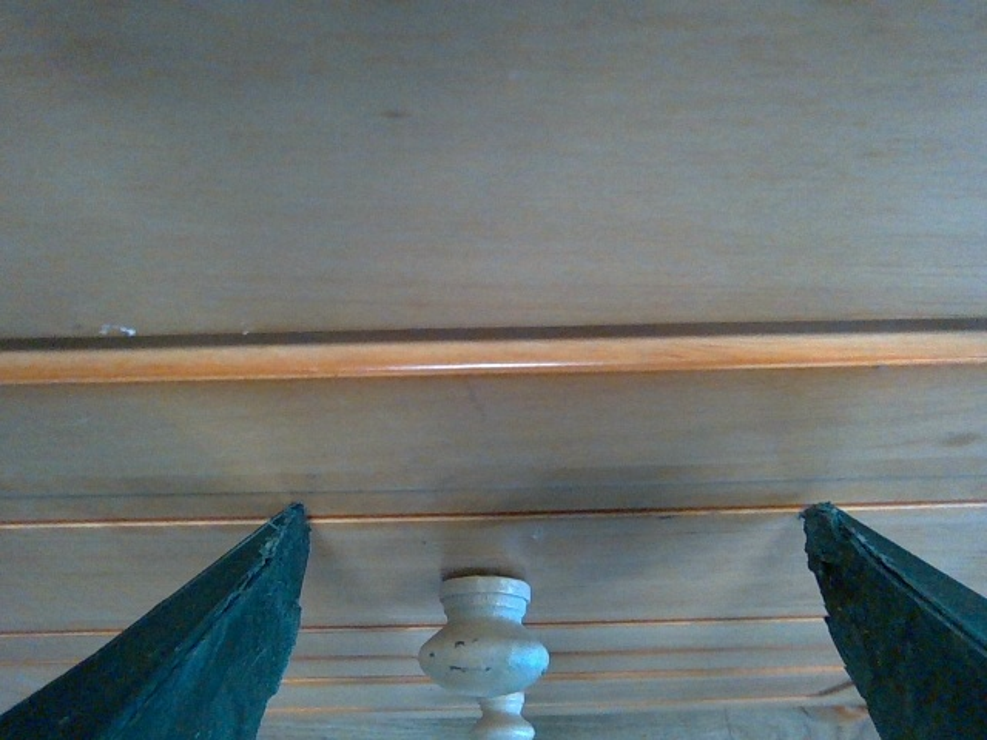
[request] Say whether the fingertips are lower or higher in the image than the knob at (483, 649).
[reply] higher
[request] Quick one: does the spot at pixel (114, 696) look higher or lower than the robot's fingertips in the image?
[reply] lower
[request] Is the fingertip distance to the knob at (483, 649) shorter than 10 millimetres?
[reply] no
